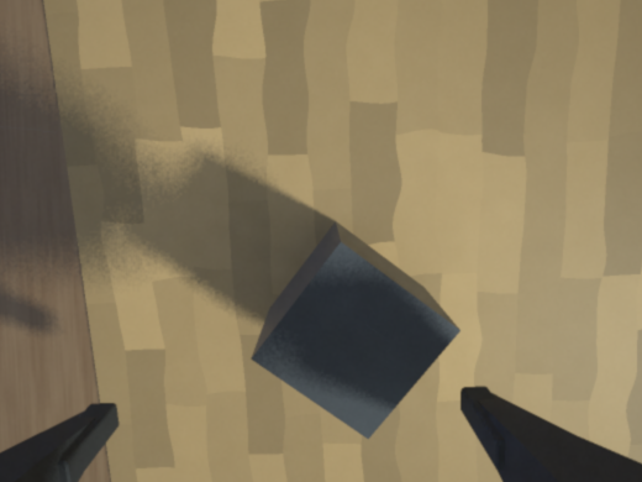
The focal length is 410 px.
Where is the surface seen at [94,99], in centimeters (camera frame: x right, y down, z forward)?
(-7.1, -4.4, 13.0)

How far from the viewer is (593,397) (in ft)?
0.485

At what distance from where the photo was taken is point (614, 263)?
139 millimetres

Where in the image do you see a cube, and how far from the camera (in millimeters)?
[352,331], 104 millimeters

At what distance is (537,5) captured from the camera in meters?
0.125

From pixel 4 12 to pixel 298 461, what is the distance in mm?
176

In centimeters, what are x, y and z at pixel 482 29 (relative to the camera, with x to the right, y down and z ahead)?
(4.9, -6.5, 12.6)

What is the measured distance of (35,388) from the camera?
0.488 ft

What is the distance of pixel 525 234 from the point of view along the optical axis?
0.137m

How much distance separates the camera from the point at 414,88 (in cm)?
12.9

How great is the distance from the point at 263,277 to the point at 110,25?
0.091m

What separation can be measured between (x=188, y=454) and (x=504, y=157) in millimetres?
151

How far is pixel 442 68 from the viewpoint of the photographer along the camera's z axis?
0.128m

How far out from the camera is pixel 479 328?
14.3cm
